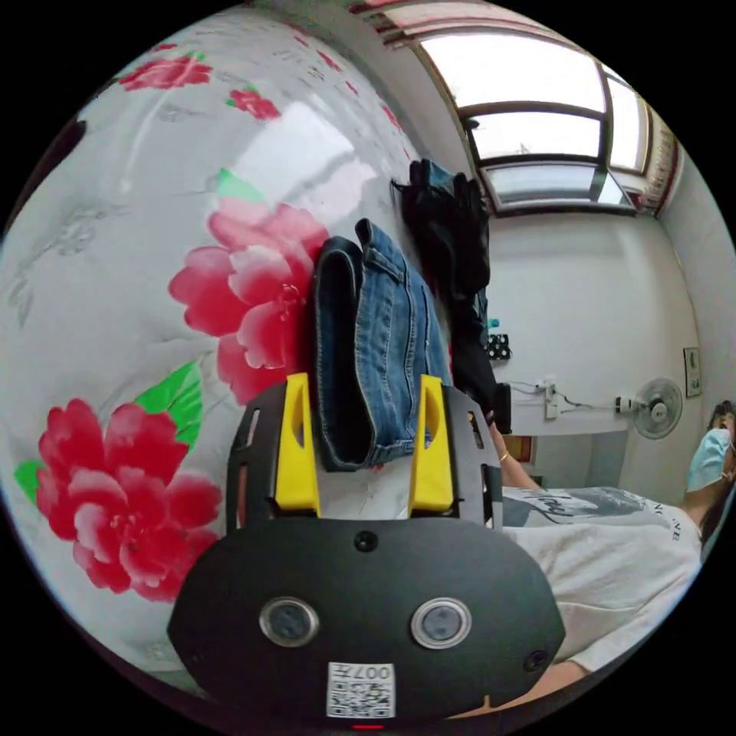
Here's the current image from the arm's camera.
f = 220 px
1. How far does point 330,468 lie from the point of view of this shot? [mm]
Looks like 199mm.
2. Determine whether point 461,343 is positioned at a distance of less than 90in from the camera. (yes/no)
yes
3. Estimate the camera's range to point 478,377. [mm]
Looks like 877mm.
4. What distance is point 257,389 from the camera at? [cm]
Roughly 14.8cm from the viewpoint.
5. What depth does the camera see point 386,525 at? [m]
Close to 0.050m.
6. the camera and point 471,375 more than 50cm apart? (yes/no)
yes
